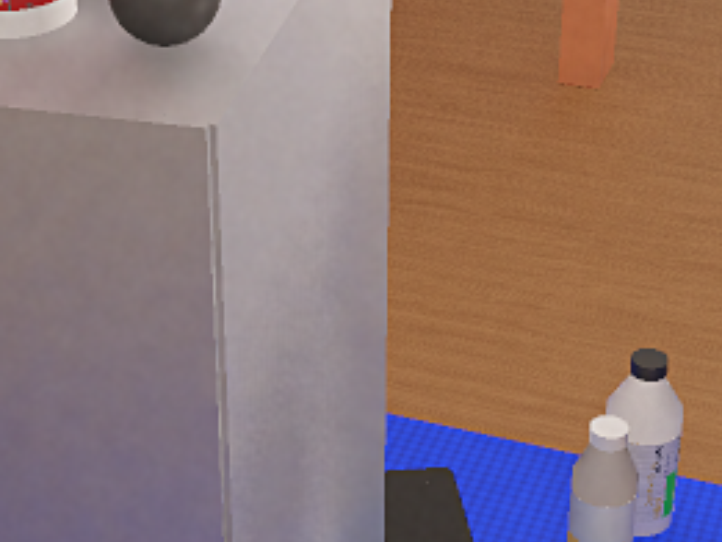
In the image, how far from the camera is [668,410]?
5.205 feet

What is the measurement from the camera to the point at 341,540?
1297 millimetres

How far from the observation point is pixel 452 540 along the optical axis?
1620 mm

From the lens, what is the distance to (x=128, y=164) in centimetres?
88.5

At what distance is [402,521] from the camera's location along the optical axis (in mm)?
1641
